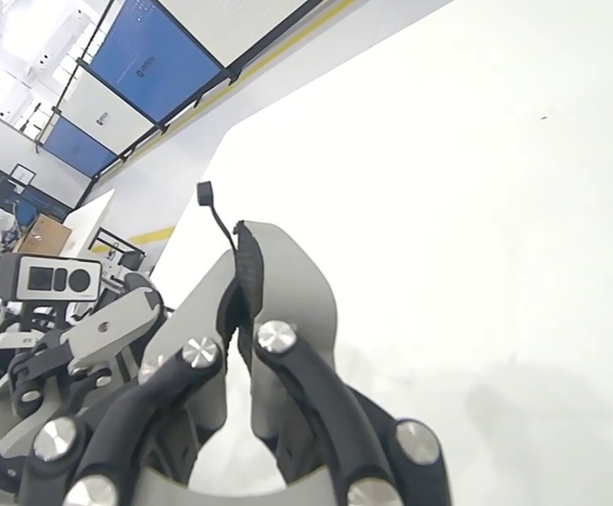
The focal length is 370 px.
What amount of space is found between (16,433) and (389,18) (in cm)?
211.8

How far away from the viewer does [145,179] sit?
11.007 ft

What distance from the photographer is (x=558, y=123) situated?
283 millimetres

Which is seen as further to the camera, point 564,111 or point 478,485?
point 564,111

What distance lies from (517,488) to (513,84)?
29.5cm

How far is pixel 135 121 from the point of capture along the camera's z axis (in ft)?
11.48

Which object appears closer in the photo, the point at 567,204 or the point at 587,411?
the point at 587,411

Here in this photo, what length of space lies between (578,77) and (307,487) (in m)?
0.34

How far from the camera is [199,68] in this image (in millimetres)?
2842

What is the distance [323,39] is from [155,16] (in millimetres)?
1298

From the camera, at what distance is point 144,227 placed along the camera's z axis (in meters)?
2.81

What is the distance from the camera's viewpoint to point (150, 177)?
3.30 metres

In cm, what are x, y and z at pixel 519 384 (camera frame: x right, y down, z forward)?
(11.5, 7.3, 21.9)

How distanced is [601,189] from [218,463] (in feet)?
1.16

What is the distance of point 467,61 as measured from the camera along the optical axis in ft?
1.23

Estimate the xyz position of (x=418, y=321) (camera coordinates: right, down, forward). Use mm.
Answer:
(78, 49, 277)

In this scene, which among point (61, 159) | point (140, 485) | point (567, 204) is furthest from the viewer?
point (61, 159)

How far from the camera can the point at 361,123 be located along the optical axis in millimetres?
438

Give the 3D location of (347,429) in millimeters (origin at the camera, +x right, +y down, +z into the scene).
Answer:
(7, 33, 70)

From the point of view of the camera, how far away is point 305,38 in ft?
7.62

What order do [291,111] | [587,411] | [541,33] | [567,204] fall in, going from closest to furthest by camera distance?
[587,411], [567,204], [541,33], [291,111]

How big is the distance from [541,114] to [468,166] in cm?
5.7
